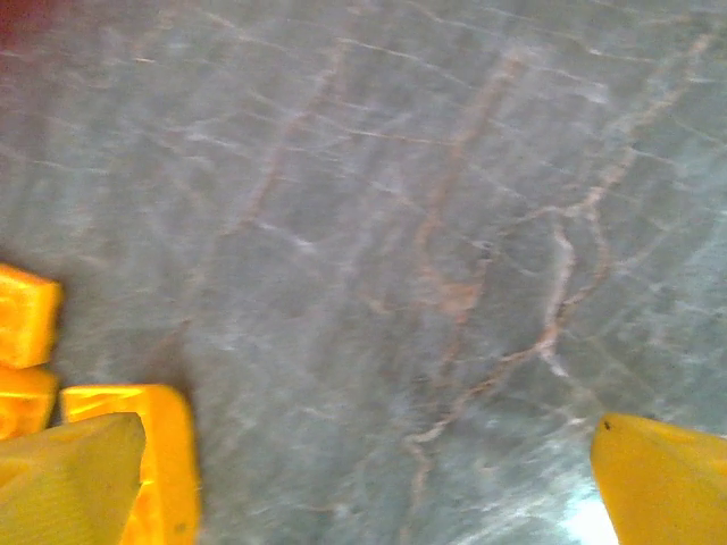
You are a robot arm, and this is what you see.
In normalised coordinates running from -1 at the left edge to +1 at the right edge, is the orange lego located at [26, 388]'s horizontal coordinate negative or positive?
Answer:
Negative
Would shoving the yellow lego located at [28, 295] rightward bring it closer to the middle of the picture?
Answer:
Yes
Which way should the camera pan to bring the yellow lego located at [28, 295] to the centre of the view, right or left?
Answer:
Left
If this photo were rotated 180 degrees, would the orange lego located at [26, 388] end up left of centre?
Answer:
No
